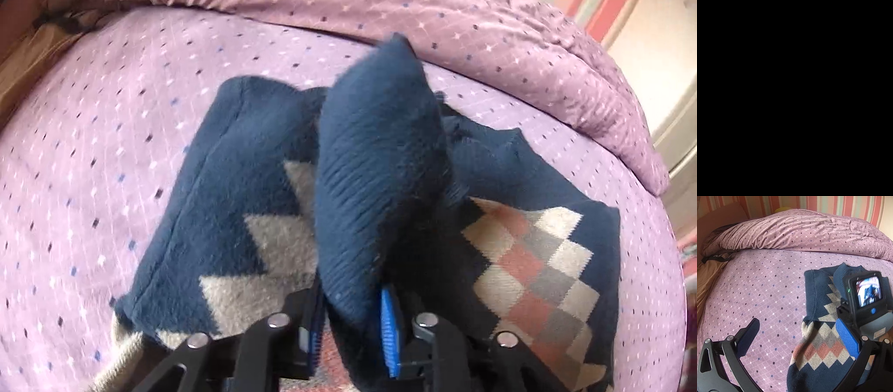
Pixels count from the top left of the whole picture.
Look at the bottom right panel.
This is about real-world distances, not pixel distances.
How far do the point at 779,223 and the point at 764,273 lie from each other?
0.337 metres

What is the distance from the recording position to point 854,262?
442mm

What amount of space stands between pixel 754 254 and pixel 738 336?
1.960 ft

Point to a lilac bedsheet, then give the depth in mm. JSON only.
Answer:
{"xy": [766, 289], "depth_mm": 384}

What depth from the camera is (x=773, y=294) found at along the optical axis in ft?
1.215

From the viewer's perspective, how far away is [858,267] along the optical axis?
40.1 centimetres

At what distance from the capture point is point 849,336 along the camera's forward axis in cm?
7.4

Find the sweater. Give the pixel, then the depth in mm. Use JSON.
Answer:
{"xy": [821, 346], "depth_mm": 238}

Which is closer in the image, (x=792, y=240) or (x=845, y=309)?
(x=845, y=309)

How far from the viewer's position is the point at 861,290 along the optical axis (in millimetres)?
126

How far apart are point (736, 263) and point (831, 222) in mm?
723

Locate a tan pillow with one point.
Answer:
(701, 289)

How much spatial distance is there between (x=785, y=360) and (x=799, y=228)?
624 millimetres

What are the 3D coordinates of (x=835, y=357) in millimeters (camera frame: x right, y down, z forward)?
(116, 188, 208)

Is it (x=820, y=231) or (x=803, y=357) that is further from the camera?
(x=820, y=231)

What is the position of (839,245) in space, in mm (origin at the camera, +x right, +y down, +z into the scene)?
(252, -279, 441)

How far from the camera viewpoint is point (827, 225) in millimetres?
451

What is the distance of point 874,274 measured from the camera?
0.123m

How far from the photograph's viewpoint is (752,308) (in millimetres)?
340
